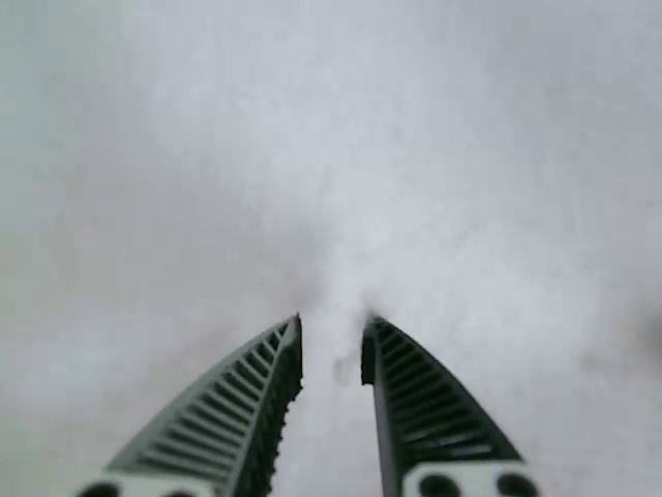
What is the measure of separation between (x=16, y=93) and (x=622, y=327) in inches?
7.87

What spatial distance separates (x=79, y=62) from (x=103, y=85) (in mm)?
10

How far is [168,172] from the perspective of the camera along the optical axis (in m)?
0.143

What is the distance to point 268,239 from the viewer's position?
0.144 metres

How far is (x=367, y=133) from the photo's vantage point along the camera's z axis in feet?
0.472

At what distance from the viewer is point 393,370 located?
0.103 m

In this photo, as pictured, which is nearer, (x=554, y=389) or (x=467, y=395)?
(x=467, y=395)

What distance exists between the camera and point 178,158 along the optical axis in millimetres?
143

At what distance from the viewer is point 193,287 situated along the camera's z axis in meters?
0.144

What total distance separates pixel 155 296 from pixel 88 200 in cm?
3.6

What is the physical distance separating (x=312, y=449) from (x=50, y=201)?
0.111 m

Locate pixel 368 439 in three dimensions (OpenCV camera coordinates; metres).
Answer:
(0.012, 0.059, 0.146)

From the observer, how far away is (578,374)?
0.147m

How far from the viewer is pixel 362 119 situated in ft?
0.471

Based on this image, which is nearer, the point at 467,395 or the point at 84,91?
the point at 467,395

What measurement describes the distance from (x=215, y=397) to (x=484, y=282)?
0.292 ft

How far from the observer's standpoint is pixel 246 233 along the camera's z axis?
144 mm

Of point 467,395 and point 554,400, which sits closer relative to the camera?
point 467,395

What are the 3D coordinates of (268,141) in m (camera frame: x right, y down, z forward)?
(-0.019, -0.033, 0.143)

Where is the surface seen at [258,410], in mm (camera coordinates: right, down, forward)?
(-15, 32, 95)

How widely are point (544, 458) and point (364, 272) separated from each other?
0.268ft
